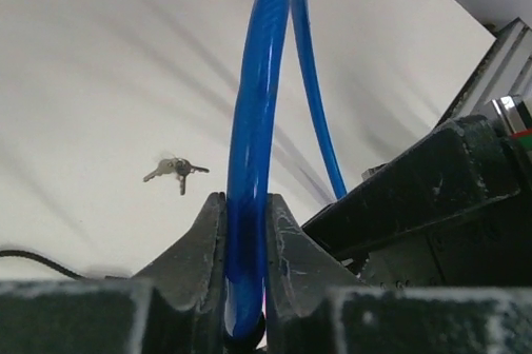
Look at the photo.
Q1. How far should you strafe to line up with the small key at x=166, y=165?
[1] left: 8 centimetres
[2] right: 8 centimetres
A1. 1

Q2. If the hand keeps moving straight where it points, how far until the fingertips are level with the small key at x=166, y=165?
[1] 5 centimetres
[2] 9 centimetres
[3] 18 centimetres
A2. 3

